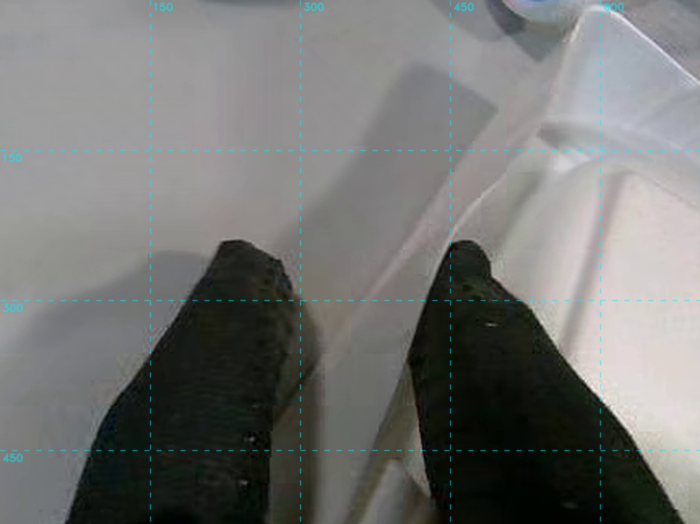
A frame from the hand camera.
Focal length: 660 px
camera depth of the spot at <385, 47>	6 inches.
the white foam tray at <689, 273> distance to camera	5 inches.
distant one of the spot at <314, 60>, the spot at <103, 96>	The spot at <314, 60>.
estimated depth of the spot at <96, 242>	4 inches.
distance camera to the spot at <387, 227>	5 inches.
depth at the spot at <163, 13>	5 inches.
